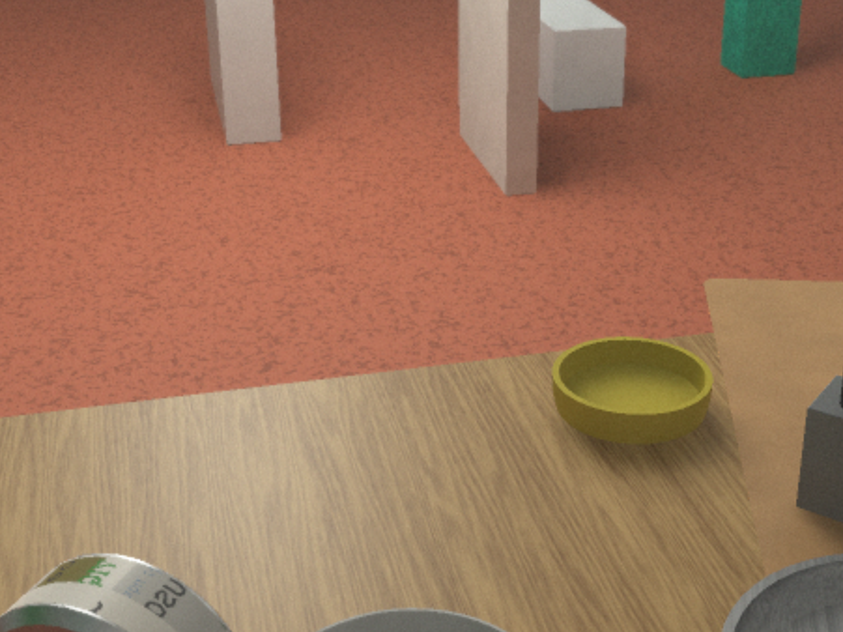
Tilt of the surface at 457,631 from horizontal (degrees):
88 degrees
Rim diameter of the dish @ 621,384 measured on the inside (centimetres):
7 cm
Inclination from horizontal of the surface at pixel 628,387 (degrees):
0 degrees
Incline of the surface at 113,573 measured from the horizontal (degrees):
0 degrees
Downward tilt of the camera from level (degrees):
26 degrees
